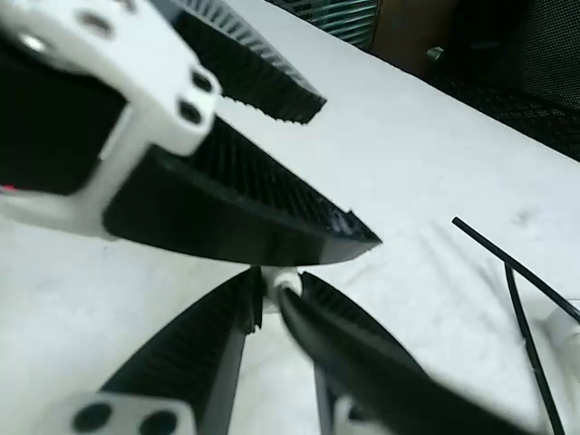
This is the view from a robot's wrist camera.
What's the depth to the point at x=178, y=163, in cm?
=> The depth is 7.2 centimeters.
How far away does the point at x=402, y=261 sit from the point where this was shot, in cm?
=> I'd say 28.0 centimeters.
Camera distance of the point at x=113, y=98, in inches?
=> Around 2.6 inches.
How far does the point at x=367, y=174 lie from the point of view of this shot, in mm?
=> The depth is 340 millimeters.
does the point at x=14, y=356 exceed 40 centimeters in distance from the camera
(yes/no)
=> No.
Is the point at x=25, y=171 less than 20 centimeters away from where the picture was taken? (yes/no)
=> Yes.
